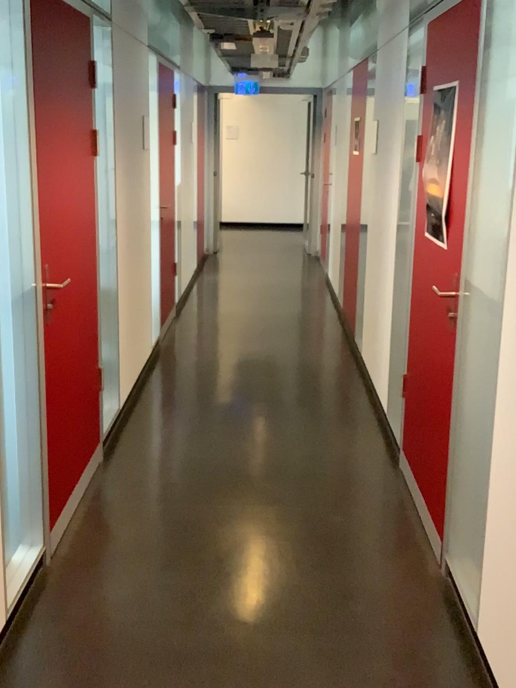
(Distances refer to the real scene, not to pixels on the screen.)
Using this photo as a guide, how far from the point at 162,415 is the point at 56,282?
1.74 m

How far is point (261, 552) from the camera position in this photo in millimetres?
3233

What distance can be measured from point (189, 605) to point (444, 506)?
1.02 meters

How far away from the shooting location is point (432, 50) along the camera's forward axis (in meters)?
3.15

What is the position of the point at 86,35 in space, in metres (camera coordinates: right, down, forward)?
(-0.74, -1.33, 3.45)

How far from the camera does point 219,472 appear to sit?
3.95 m

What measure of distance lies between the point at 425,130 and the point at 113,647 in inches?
88.0

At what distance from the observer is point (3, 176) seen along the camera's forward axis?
245 centimetres

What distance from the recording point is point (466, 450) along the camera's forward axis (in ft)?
9.36

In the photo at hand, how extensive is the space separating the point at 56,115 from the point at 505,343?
6.01 ft

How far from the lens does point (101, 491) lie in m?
3.74

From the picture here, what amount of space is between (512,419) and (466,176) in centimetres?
103

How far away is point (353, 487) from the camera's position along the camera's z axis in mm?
3821

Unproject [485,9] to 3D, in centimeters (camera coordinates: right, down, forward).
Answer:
(79, -116, 277)

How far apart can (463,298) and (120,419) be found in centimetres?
228

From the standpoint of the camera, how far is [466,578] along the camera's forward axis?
9.35 feet

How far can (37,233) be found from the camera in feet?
9.23

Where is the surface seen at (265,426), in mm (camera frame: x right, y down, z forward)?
(40, 457, 4521)
